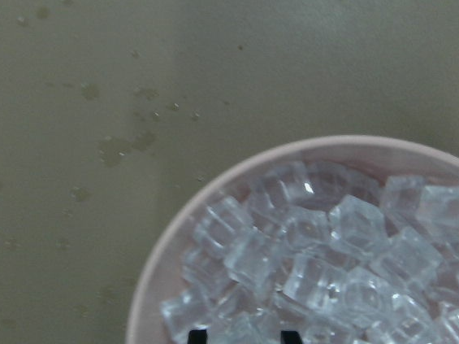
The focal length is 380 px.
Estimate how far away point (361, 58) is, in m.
0.254
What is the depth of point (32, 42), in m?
0.278
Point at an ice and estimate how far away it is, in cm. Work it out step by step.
Location: (358, 233)
Endpoints: (347, 253), (369, 203)
Size in pixels = √((369 − 347)² + (253 − 203)²) = 55 px
True size ≈ 2.8 cm
Depth = focal length × true size ÷ size in pixels = 380 × 2.8 ÷ 55 = 19.3 cm
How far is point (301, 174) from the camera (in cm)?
19.7
